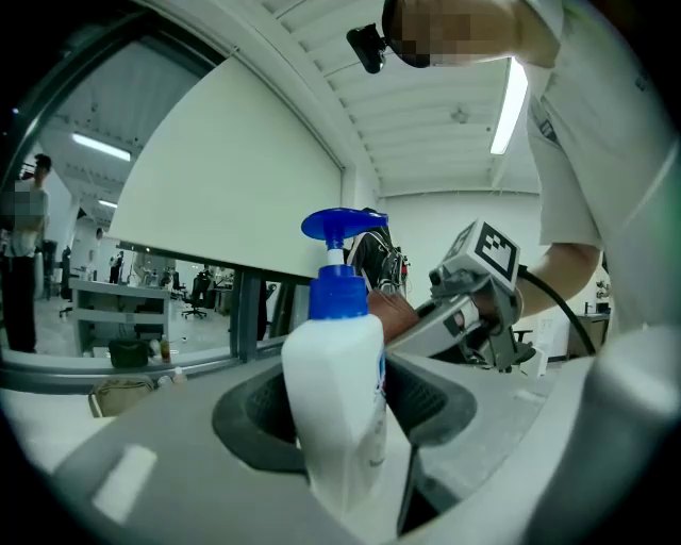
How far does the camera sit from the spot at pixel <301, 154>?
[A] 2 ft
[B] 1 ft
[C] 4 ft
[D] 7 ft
[C] 4 ft
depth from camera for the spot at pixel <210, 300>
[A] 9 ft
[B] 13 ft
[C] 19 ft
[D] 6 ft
[B] 13 ft
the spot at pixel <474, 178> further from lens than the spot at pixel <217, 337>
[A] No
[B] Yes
[A] No
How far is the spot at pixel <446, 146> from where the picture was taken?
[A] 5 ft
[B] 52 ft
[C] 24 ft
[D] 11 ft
[A] 5 ft
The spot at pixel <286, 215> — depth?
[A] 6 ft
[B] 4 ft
[B] 4 ft
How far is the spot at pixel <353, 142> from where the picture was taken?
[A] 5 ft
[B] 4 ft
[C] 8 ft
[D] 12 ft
[A] 5 ft
